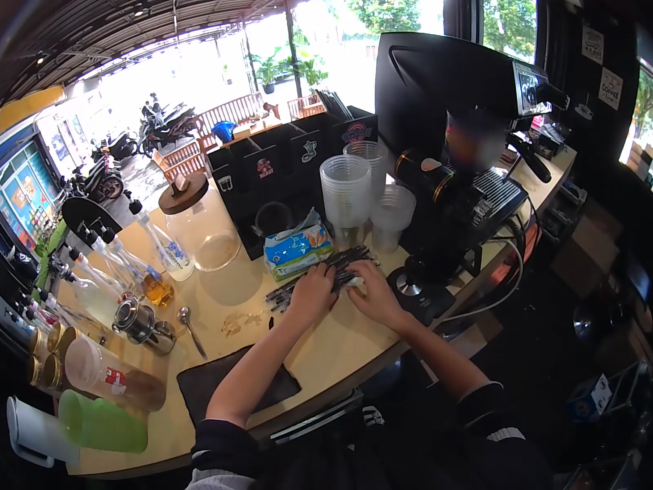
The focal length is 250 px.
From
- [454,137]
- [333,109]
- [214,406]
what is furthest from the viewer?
[333,109]

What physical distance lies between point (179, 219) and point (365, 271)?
21.37 inches

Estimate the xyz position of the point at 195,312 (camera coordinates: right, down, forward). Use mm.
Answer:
(-310, 156, 517)

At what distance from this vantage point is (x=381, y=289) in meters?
0.430

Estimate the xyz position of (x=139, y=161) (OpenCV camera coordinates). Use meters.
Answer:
(-5.620, -2.560, 5.655)

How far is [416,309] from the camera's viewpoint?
0.467 m

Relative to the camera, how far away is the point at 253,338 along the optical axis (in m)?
0.468

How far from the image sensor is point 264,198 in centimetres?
56.5

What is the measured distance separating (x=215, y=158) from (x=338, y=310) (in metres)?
0.430

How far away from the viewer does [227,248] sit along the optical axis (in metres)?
0.628

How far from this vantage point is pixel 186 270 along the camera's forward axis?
56.9cm

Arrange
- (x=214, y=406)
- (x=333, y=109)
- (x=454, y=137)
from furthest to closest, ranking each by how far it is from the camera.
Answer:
(x=333, y=109), (x=454, y=137), (x=214, y=406)

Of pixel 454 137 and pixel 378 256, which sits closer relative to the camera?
pixel 454 137

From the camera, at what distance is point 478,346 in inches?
40.00

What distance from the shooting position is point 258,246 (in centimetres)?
59.3

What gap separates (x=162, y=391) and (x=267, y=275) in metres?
0.372

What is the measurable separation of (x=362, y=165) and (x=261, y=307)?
14.00 inches

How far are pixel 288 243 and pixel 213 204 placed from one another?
1.022ft

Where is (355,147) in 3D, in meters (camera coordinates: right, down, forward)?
(0.061, -0.209, 0.506)

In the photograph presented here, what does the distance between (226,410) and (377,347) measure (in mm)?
285

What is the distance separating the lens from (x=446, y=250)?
46.8 cm

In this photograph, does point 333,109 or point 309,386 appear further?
point 333,109

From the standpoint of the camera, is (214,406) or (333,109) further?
(333,109)
